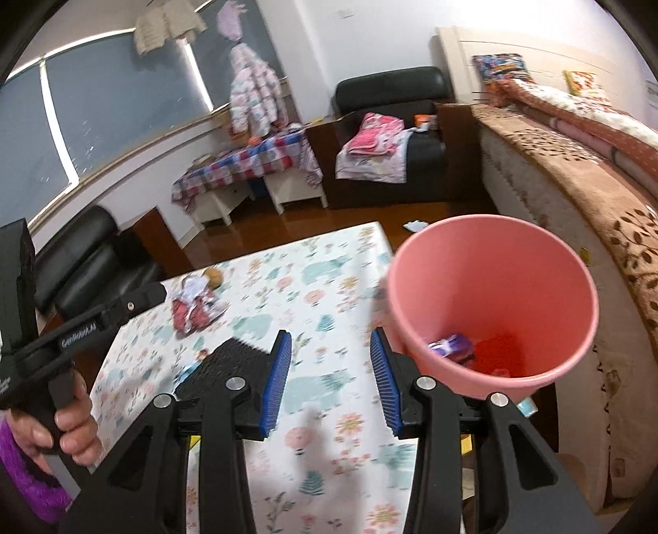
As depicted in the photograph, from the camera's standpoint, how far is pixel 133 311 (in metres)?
0.14

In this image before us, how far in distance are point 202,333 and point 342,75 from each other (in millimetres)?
1987

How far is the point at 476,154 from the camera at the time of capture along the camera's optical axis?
1030 mm

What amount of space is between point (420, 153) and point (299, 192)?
2.690ft

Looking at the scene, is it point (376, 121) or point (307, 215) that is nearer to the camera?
point (376, 121)

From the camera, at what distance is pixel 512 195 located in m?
0.72

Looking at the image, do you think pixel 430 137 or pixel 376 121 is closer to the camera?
pixel 430 137

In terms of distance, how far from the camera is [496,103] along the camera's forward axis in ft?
3.30

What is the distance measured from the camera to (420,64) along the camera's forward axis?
1284mm

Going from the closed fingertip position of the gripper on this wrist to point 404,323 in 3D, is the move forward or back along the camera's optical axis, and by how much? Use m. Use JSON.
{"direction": "forward", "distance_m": 0.061}

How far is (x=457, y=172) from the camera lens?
1.12m

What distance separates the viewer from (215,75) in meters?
1.73

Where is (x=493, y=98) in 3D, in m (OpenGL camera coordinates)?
(0.979, 1.034, -1.016)

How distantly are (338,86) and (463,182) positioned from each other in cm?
115.5

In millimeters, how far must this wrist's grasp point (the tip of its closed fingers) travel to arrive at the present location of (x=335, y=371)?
106

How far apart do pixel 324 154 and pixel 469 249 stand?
121.1 centimetres

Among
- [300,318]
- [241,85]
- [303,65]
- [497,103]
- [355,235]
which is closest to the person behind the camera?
[300,318]

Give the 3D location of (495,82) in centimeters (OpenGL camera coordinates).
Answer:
(98.3, 111.7, -93.8)

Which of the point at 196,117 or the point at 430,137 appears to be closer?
the point at 430,137

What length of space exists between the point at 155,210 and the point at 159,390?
1.06 m

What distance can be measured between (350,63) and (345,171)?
1032 mm

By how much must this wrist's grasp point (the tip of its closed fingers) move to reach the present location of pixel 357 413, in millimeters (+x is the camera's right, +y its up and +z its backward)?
(21, -79, -51)

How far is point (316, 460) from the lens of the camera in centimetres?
15.7

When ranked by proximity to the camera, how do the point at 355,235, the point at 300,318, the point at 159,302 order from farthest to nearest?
the point at 355,235 > the point at 300,318 > the point at 159,302

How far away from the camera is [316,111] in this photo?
168.7cm

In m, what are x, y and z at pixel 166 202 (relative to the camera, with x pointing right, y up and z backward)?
(-1.349, 0.561, -1.730)

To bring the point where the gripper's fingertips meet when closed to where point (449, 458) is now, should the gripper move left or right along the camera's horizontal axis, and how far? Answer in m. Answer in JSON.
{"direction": "right", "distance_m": 0.028}
